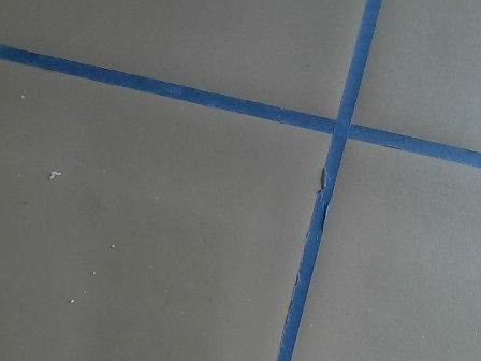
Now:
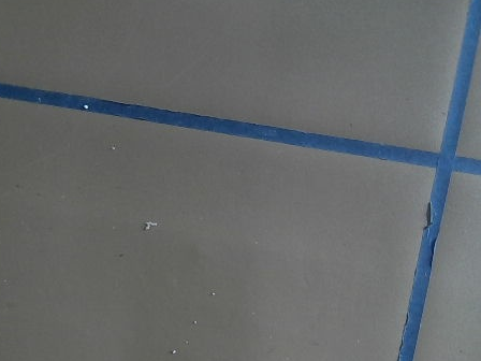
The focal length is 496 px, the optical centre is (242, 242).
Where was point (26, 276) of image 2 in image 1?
out of view
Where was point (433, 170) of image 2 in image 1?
[329, 136]
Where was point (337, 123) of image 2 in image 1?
[240, 84]
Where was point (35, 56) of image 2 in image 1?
out of view
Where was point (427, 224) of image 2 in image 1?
[321, 188]
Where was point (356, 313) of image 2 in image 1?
[250, 271]
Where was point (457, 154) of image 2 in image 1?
[353, 122]
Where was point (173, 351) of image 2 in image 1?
[71, 300]
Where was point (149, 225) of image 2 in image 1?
[54, 174]
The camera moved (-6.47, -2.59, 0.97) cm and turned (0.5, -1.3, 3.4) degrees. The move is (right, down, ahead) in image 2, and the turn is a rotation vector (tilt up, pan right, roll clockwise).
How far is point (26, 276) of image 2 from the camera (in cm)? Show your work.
In image 1: out of view, so can't triangulate
Depth ~ 36.4 cm
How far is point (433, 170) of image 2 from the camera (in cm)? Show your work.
In image 1: (329, 136)
Lens distortion: small
With the camera's turn undone = (329, 136) rotated by (-0.5, 1.3, -3.4) degrees = (334, 135)
Shift in x = 334 - 433 = -99 px
Pixels from centre = 334 - 242 = 92 px
Depth = (focal length * move right - pixels from centre * move ahead) / shift = (496 * (-6.47) - 92 * 0.97) / (-99) = (-3209.12 - 89.24) / (-99) = -3298.36 / (-99) = 33.3 cm
